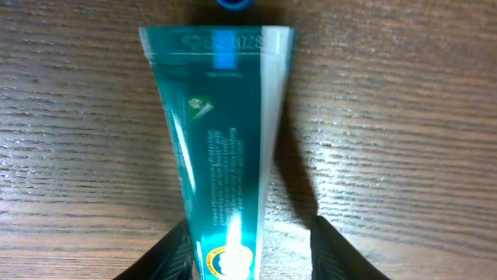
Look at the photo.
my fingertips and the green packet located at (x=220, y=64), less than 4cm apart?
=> No.
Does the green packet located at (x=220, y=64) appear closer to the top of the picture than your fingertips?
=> Yes.
